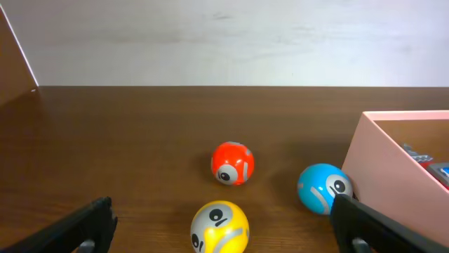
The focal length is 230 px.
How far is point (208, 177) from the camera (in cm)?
33.4
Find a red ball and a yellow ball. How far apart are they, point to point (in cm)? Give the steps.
Red ball: at (233, 159), depth ≈ 29.1 cm
Yellow ball: at (220, 225), depth ≈ 20.3 cm
Difference across the image ≈ 4.9 cm
Depth difference = 29.1 - 20.3 = 8.8 cm
Total distance = sqrt(difference across the image^2 + depth difference^2) = sqrt(4.9^2 + 8.8^2) = 10.1 cm
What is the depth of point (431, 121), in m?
0.294
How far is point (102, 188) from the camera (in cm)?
31.6
